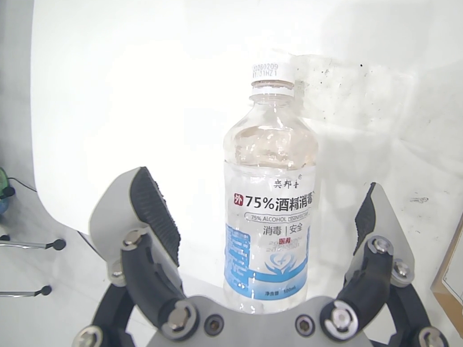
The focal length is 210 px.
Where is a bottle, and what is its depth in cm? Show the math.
Location: (270, 150)
Endpoints: (225, 187), (313, 187)
Size in pixels = 313 - 225 = 88 px
Real size ≈ 5.8 cm
Depth = focal length * real size / size in pixels = 210 * 5.8 / 88 = 13.8 cm
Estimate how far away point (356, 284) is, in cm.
7.3
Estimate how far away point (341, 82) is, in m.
0.16
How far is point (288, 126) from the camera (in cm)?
13.4
